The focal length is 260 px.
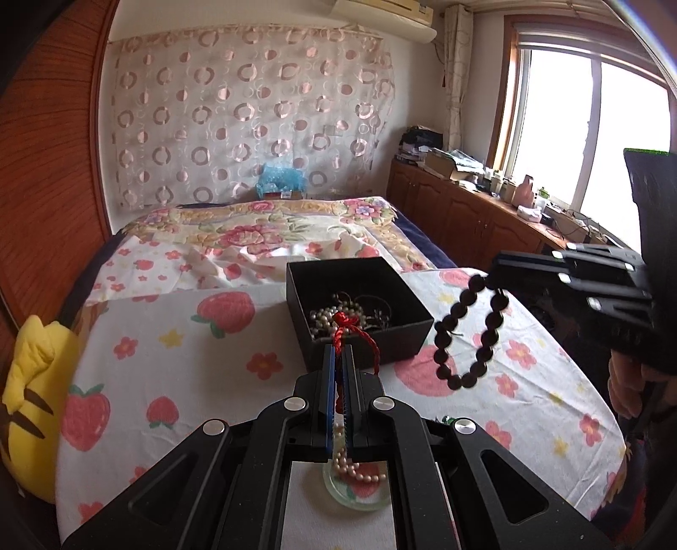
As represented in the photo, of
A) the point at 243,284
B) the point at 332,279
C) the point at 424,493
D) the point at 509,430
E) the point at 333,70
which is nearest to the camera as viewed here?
the point at 424,493

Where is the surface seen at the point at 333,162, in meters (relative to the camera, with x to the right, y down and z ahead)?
(-0.036, -1.028, 1.970)

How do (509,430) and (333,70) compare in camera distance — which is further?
(333,70)

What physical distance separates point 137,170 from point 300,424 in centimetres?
222.6

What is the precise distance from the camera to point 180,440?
0.17m

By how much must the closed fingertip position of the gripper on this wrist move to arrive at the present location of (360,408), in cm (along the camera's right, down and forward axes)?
(0.8, 0.5, -5.2)

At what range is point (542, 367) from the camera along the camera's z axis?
274mm

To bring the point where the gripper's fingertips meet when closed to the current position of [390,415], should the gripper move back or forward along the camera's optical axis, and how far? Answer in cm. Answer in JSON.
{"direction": "back", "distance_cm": 6.0}

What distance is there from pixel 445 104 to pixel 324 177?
128.3 centimetres

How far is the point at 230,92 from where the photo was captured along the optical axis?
1363mm

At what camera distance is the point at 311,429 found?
0.233 feet

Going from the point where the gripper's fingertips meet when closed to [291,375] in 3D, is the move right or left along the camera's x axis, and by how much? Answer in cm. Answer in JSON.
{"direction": "left", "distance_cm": 4.5}

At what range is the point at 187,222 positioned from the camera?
3.568 feet

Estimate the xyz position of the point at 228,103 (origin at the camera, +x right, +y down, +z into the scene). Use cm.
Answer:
(-79.0, -133.4, 141.3)

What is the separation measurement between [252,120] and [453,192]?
1.53m

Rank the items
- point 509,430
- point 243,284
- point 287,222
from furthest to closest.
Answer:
point 287,222
point 243,284
point 509,430

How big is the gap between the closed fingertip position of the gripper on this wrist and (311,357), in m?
0.10

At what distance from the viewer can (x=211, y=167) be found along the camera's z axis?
165.8 cm

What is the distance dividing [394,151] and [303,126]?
2.775 feet

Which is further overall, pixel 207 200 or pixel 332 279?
pixel 207 200

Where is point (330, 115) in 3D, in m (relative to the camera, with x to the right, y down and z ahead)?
(-0.060, -1.353, 1.722)

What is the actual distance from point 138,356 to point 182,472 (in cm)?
25.4

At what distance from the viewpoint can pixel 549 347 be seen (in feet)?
1.02

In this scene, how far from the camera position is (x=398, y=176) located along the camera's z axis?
210.1cm

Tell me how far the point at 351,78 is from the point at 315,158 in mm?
760

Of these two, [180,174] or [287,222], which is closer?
[287,222]

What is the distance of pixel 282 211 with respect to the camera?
127.6cm
